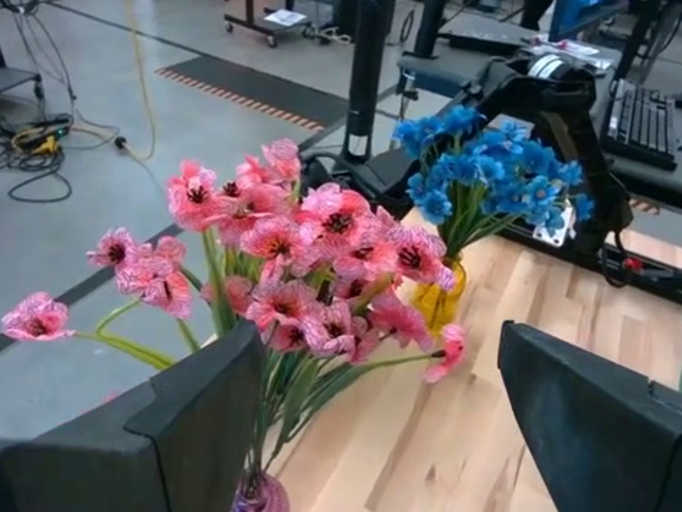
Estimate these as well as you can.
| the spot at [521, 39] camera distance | 121.8 centimetres. |
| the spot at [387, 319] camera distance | 24.4 centimetres. |
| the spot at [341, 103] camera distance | 325.9 centimetres. |
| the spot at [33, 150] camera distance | 243.0 centimetres. |
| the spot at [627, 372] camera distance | 7.8 centimetres. |
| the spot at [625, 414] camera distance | 6.6 centimetres. |
